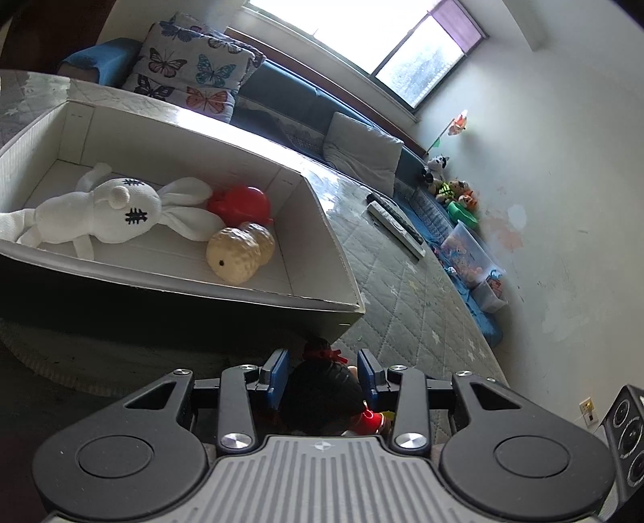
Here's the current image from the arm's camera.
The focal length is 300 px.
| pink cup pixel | not in view |
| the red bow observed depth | 0.200 m |
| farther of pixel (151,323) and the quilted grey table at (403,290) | the quilted grey table at (403,290) |
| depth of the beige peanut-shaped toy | 0.216 m |
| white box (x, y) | (322,225) |
